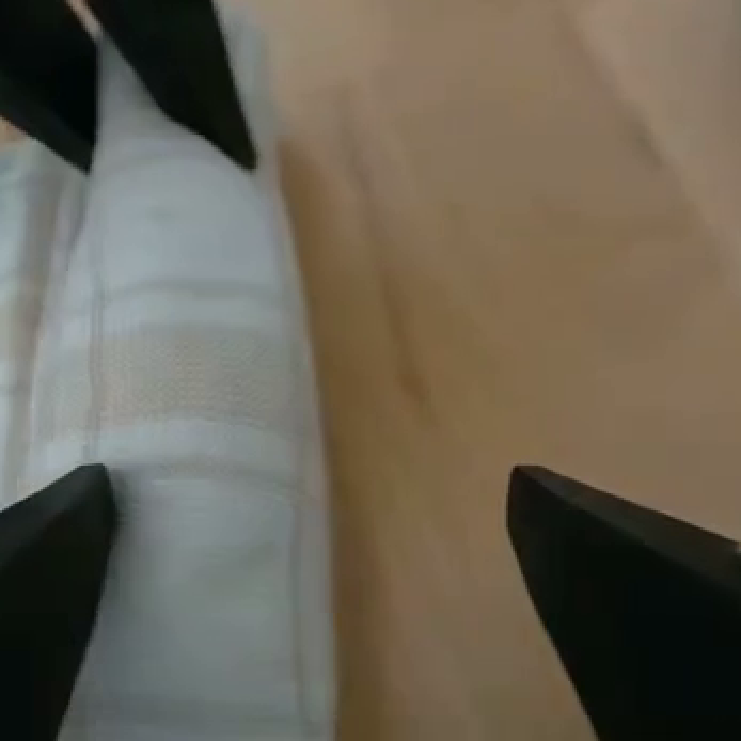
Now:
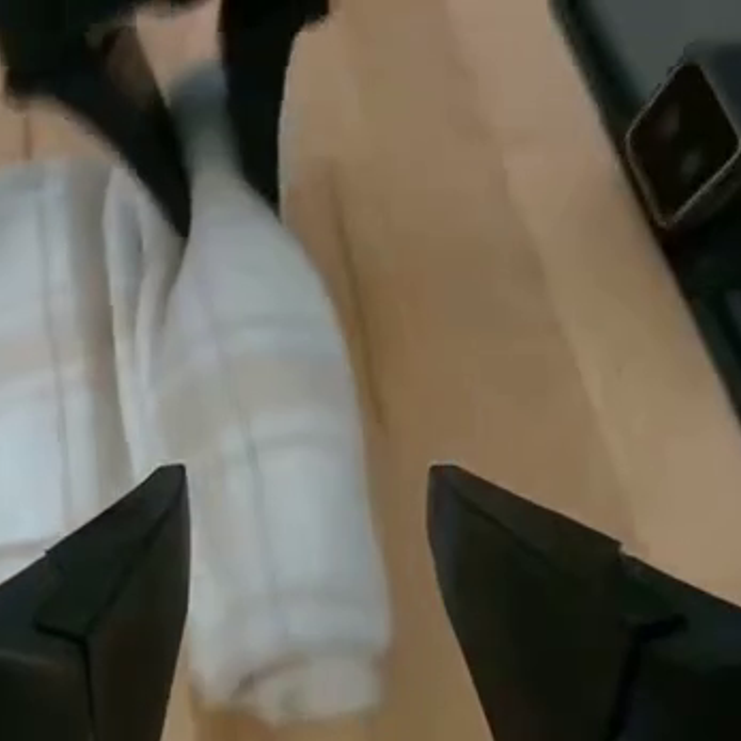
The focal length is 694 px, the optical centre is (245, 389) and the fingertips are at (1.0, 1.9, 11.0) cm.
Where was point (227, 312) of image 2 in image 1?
[113, 279]
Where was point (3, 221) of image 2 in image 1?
out of view
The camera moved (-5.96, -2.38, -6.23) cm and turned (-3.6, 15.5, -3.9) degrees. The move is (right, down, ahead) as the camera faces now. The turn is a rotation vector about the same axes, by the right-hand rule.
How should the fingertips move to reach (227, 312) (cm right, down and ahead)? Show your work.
Same point in image 1: (113, 279)
Lens distortion: small
With the camera's turn undone = (113, 279) rotated by (3.6, -15.5, 3.9) degrees = (-90, 204)
Disparity in x = -90 - 227 = -317 px
Pixels from centre = -90 - 245 = -335 px
Depth = (focal length * move right - pixels from centre * move ahead) / disparity = (694 * (-5.96) - (-335) * (-6.23)) / (-317) = (-4136.24 - 2087.05) / (-317) = -6223.29 / (-317) = 19.6 cm
Right of the camera = (x - centre x) * depth / focal length = (227 - 245) * 19.6 / 694 = -0.5 cm
Down from the camera = (y - centre y) * depth / focal length = (312 - 389) * 19.6 / 694 = -2.2 cm
From the fingertips = (right, down, depth) - fingertips = (-0.5, -2.2, 19.6) - (1.0, 1.9, 11.0) = (-1.5, -4.1, 8.6) cm
Between the fingers? no
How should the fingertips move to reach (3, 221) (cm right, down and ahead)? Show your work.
Same point in image 1: out of view, so can't triangulate
Estimated depth ~ 27.6 cm
Right of the camera = (x - centre x) * depth / focal length = (3 - 245) * 27.6 / 694 = -9.6 cm
Down from the camera = (y - centre y) * depth / focal length = (221 - 389) * 27.6 / 694 = -6.7 cm
From the fingertips = (right, down, depth) - fingertips = (-9.6, -6.7, 27.6) - (1.0, 1.9, 11.0) = (-10.6, -8.6, 16.6) cm
Between the fingers? no
